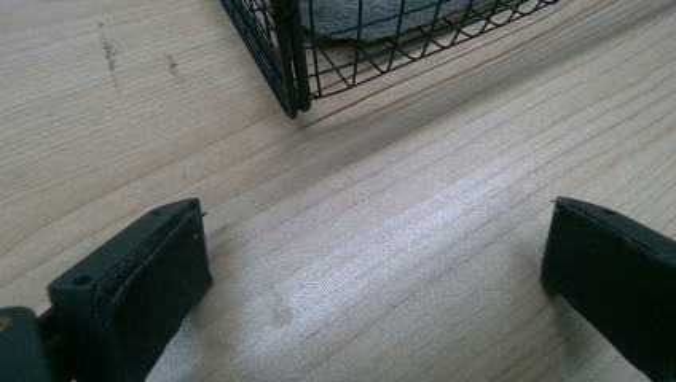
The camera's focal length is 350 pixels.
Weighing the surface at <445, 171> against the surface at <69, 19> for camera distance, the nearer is the surface at <445, 171>.
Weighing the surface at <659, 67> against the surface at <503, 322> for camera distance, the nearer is the surface at <503, 322>.
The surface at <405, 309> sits 9.3 cm from the camera.
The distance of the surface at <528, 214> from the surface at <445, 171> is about 2.8 cm.
